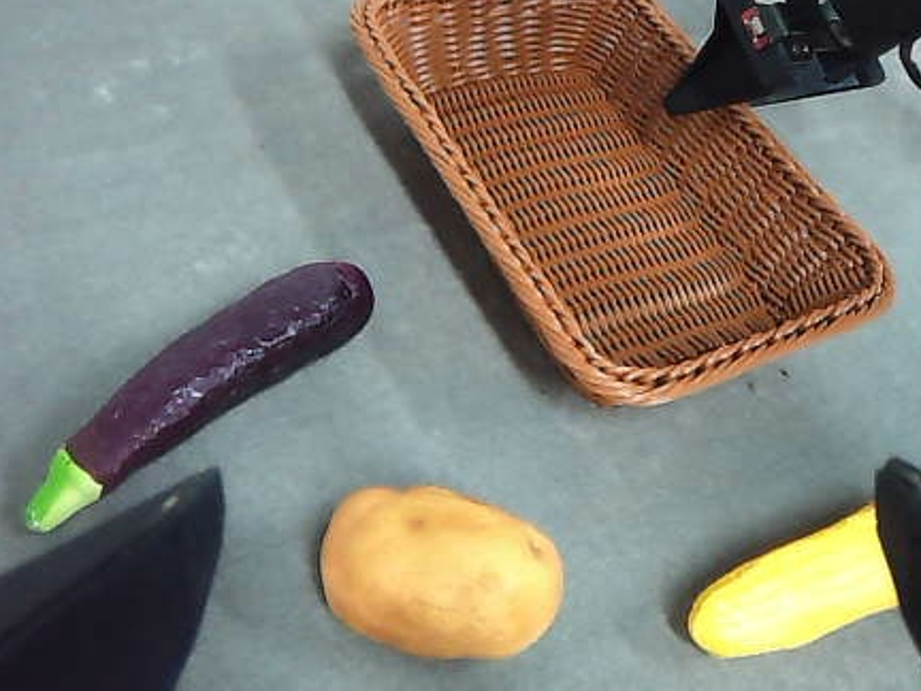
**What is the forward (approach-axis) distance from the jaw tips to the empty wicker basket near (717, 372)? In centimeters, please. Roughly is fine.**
Roughly 28 cm.

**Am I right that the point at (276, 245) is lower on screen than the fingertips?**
No.

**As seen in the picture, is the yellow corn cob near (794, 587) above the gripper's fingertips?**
No.

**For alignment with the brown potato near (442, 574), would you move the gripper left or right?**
Left.

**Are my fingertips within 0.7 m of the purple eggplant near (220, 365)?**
Yes.

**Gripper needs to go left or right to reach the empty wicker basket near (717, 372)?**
Right.

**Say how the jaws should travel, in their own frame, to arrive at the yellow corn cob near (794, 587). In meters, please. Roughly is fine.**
Right by 0.10 m; down by 0.18 m; forward by 0.22 m.

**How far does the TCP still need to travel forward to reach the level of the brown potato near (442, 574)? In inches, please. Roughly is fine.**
Roughly 7 in.

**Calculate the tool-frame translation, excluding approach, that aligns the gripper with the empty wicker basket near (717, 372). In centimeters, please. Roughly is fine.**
Right by 7 cm; down by 11 cm.

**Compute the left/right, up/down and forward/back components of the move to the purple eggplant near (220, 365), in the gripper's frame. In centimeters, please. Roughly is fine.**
Left by 14 cm; down by 10 cm; forward by 25 cm.

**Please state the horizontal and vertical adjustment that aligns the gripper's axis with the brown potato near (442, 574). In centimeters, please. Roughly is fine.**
Left by 4 cm; down by 14 cm.

